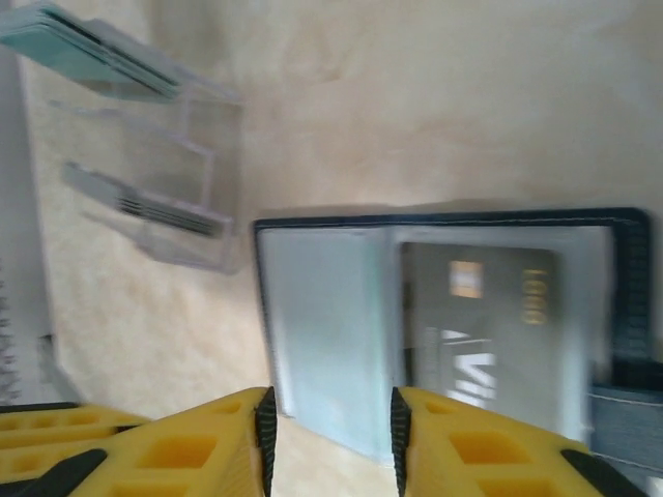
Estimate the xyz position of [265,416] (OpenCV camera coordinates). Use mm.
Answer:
(-14, 35, 86)

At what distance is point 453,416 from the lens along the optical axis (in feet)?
0.243

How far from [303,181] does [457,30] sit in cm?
8.5

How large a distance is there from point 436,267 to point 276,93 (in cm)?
11.1

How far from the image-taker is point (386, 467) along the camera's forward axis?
0.575 ft

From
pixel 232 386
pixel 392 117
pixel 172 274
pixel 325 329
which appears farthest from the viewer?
pixel 172 274

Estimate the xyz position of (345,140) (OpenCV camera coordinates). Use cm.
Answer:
(0.6, -4.5, 16.3)

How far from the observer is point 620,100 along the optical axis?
0.102 meters

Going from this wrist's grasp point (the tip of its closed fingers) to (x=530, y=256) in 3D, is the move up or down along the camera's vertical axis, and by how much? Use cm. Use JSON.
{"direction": "up", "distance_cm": 3.4}

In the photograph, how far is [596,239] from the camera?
10.3cm

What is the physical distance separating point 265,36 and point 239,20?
0.022 meters

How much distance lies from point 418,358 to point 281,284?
7.3 centimetres

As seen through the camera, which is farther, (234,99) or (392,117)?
(234,99)

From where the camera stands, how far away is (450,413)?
75mm

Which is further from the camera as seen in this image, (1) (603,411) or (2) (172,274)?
(2) (172,274)

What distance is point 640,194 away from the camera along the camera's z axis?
10.2 centimetres

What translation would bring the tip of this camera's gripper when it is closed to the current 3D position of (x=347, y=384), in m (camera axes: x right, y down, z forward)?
(0.006, 0.019, 0.074)

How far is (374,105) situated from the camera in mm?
151

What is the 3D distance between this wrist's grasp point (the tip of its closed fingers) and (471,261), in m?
0.060

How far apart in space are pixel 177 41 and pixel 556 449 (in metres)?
0.260

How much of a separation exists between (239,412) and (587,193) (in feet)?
0.341

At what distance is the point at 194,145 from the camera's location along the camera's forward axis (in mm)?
236

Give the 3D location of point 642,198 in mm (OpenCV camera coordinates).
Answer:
(79, -14, 102)

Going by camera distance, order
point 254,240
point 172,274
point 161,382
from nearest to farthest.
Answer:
point 254,240, point 172,274, point 161,382

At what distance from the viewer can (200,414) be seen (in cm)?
7.5

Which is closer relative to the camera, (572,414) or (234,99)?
(572,414)

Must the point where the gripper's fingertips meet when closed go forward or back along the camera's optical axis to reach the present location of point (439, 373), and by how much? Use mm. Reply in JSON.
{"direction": "forward", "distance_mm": 43}
